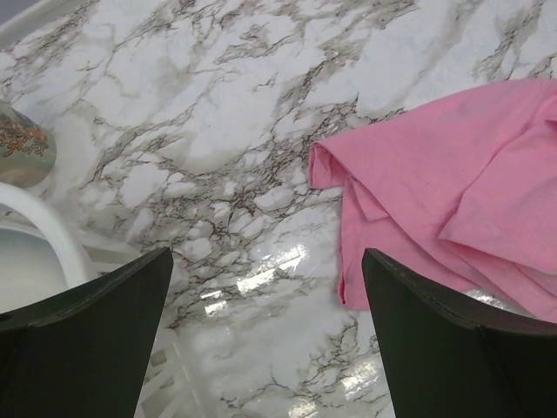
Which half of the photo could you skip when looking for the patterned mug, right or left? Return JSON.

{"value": "right"}

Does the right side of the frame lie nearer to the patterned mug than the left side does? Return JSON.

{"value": "no"}

